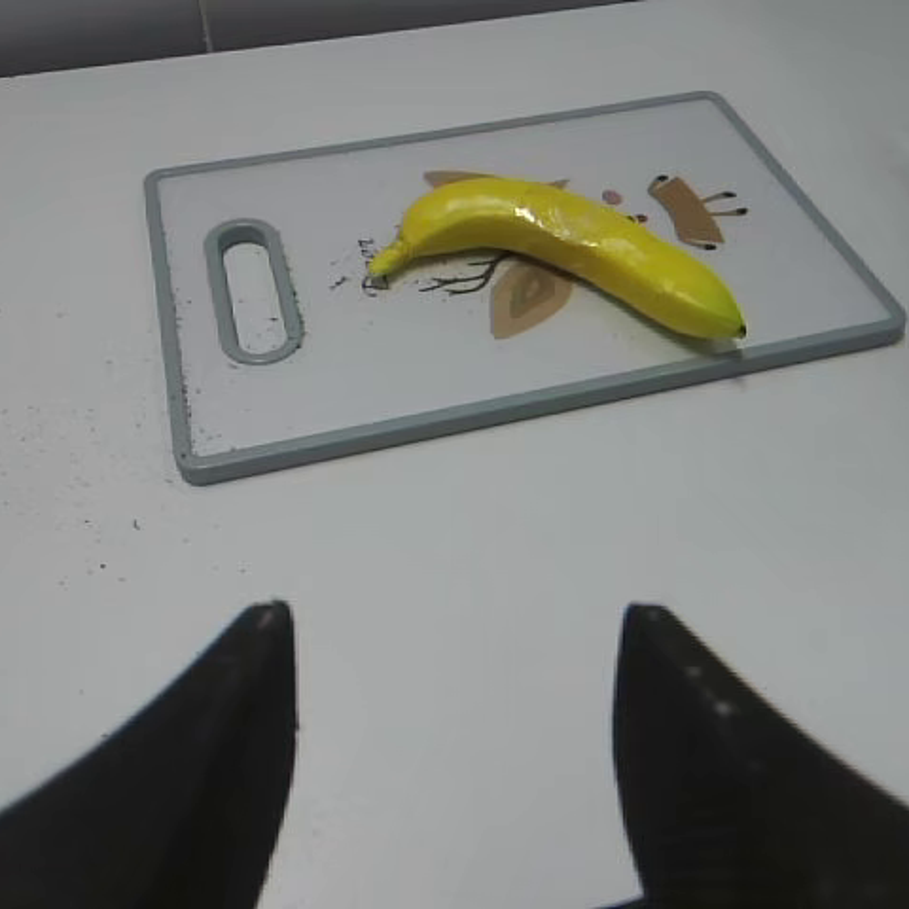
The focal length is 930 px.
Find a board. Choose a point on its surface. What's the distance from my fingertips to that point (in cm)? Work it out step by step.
Where the fingertips would meet: pixel (456, 678), depth ≈ 12.0 cm
Board: pixel (218, 444), depth ≈ 42.4 cm
Forward = object depth − fingertip depth = 42.4 − 12.0 = 30.4 cm
Right of the fingertips ≈ -10.3 cm
Down from the fingertips ≈ -2.5 cm
Total distance = √(forward² + right² + down²) = √(30.4² + (-10.3)² + (-2.5)²) = 32.2 cm
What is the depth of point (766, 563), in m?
0.383
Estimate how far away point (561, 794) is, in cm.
32.7
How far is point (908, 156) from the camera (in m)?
0.553
